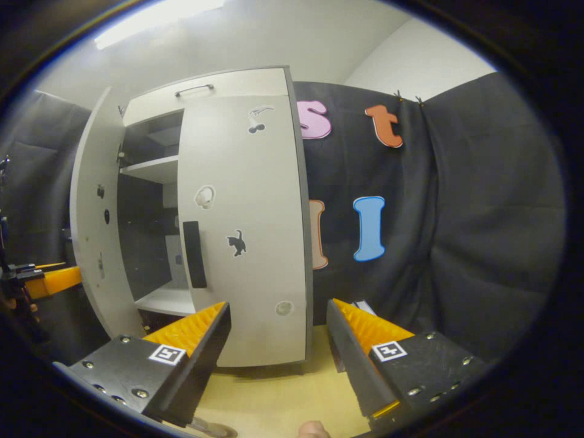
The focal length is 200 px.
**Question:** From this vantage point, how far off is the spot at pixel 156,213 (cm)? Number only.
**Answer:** 60.0

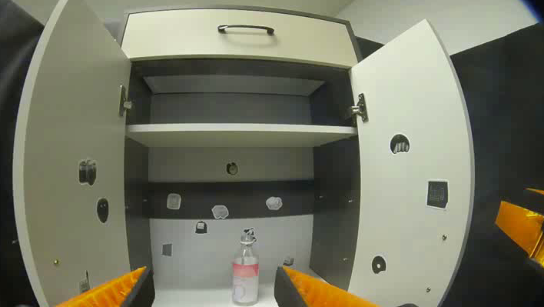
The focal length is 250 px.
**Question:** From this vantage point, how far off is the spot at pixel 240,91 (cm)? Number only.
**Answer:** 67.5

